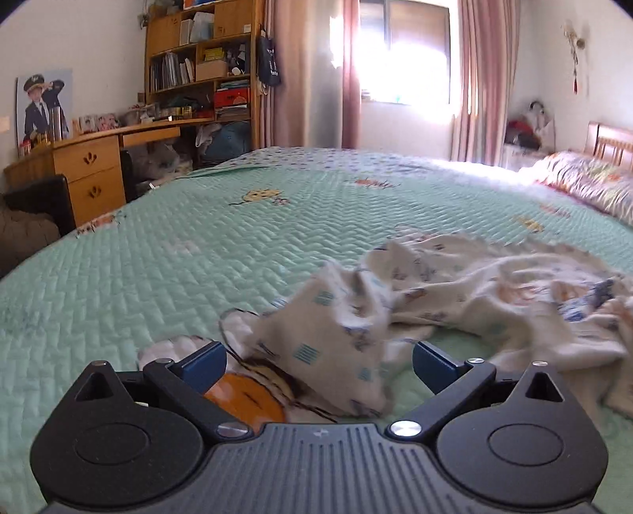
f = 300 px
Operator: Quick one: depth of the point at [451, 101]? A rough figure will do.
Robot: 2.1 m
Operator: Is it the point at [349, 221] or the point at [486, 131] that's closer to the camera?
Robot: the point at [349, 221]
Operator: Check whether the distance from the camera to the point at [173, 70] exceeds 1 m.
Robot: yes
